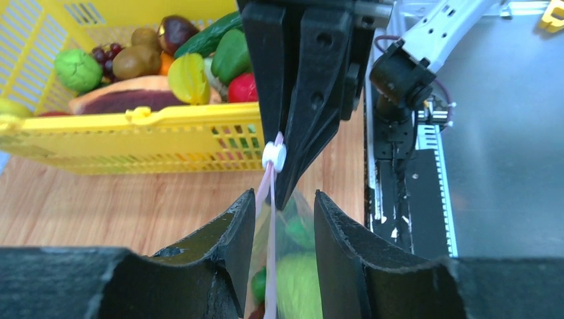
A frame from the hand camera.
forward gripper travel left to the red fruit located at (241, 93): 28 cm
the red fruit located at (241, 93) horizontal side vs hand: Left
